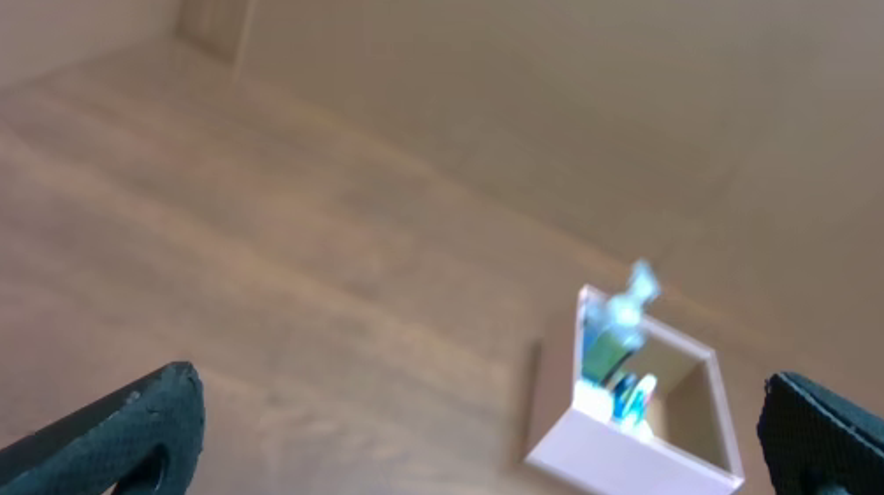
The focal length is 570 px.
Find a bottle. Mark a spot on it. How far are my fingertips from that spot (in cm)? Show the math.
Where the fingertips would meet: pixel (481, 393), depth: about 9.5 cm
Bottle: pixel (612, 320), depth: about 65.0 cm
Forward = object depth - fingertip depth = 65.0 - 9.5 = 55.5 cm
Right of the fingertips: about 14.3 cm
Down from the fingertips: about 11.3 cm
Distance = sqrt(forward^2 + right^2 + down^2) = sqrt(55.5^2 + 14.3^2 + 11.3^2) = 58.4 cm
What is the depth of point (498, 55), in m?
0.882
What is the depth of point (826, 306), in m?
1.022
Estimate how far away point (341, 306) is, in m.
0.638
